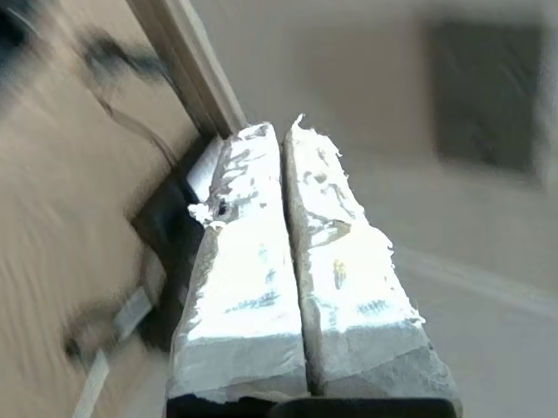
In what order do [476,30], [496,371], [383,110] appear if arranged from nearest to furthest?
[476,30] < [383,110] < [496,371]

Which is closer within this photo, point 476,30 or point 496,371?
point 476,30

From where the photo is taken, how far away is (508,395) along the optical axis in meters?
0.642

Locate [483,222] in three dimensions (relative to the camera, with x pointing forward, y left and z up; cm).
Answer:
(59.3, -21.7, -1.3)

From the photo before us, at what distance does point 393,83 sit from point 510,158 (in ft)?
0.407

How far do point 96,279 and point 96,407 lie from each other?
0.587ft

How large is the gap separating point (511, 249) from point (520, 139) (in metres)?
0.180

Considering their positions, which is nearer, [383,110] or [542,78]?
[542,78]

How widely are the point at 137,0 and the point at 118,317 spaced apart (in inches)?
15.16

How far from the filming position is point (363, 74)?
1.631 ft

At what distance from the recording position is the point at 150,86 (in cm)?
62.1

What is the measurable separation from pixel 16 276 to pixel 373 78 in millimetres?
405

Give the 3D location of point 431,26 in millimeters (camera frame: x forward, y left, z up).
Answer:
(421, -118, 143)

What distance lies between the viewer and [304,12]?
46.9 cm

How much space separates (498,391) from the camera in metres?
0.648

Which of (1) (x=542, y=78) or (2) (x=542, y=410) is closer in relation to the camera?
(1) (x=542, y=78)

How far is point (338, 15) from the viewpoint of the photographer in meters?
0.454

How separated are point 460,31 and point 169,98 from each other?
14.37 inches

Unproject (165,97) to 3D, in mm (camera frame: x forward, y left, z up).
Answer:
(648, 141, 138)

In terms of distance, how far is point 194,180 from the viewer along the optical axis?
72.6cm

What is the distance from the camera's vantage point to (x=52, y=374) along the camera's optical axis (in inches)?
23.78

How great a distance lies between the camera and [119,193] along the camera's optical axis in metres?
0.627

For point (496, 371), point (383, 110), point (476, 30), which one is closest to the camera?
point (476, 30)
